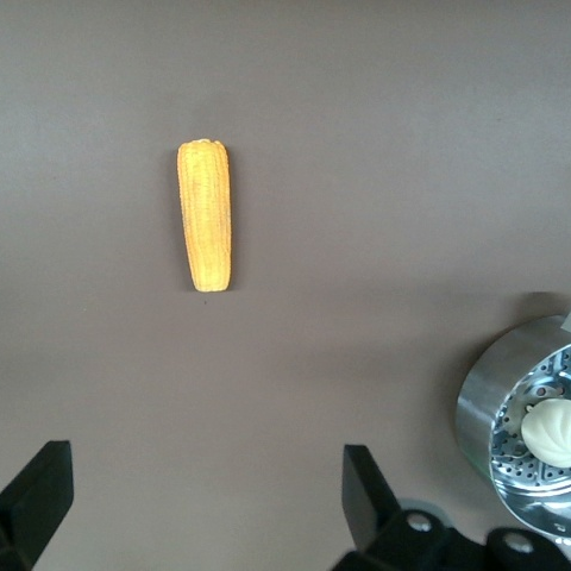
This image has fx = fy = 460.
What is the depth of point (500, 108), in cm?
48.5
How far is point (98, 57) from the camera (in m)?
0.47
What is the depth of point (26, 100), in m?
0.47
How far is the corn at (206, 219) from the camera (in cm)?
46.3
